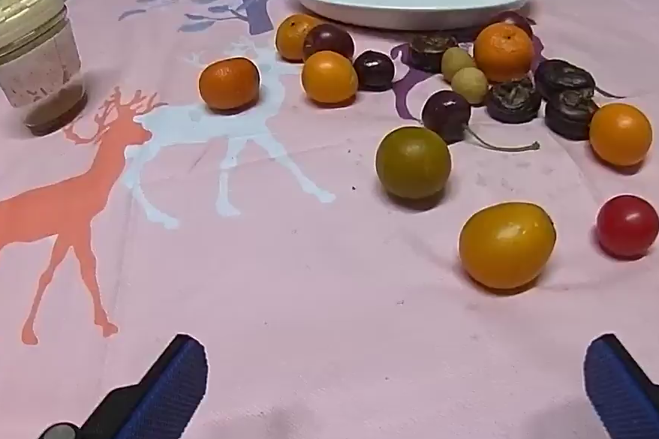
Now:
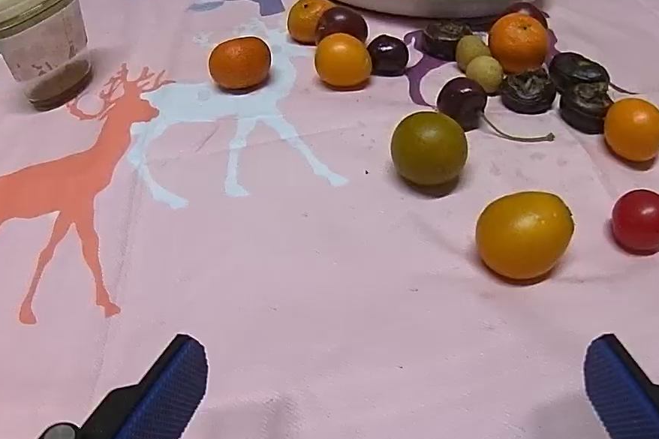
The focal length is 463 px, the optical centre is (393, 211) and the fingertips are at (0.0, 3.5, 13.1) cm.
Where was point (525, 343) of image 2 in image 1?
[511, 353]
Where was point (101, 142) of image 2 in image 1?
[97, 166]
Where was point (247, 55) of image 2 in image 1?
[235, 75]
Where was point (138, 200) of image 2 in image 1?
[133, 222]
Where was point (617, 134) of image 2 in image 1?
[602, 140]
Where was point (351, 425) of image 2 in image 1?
[345, 436]
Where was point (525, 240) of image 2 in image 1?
[508, 251]
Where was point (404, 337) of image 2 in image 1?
[393, 349]
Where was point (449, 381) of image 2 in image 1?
[439, 392]
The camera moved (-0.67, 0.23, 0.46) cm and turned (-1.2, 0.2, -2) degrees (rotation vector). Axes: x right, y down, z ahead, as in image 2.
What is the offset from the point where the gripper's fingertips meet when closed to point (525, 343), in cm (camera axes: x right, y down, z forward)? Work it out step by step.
Match in image 1: (511, 353)
Lens distortion: small
Without the rotation = (511, 353) rotated by (1.2, -0.2, 2) degrees = (504, 346)
Parallax in x = 504 - 525 = -21 px
Pixels from centre = 504 - 393 = 111 px
Depth = (focal length * move right - pixels from centre * move ahead) / parallax = (463 * (-0.67) - 111 * 0.46) / (-21) = (-310.21 - 51.06) / (-21) = -361.27 / (-21) = 17.2 cm
Right of the camera ≈ 5.2 cm
Down from the camera ≈ 5.2 cm
Offset = (right, down, depth) - fingertips = (5.2, 5.2, 17.2) - (0.0, 3.5, 13.1) = (5.2, 1.7, 4.1) cm
If I closed now, would that point be between the fingertips? no
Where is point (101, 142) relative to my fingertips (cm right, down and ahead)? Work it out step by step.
Match in image 1: (97, 166)
Lens distortion: too large to triangulate
Depth ≈ 25.9 cm
Right of the camera ≈ -19.2 cm
Down from the camera ≈ -4.6 cm
Offset = (right, down, depth) - fingertips = (-19.2, -4.6, 25.9) - (0.0, 3.5, 13.1) = (-19.2, -8.1, 12.8) cm
If I closed now, would that point be between the fingertips? no
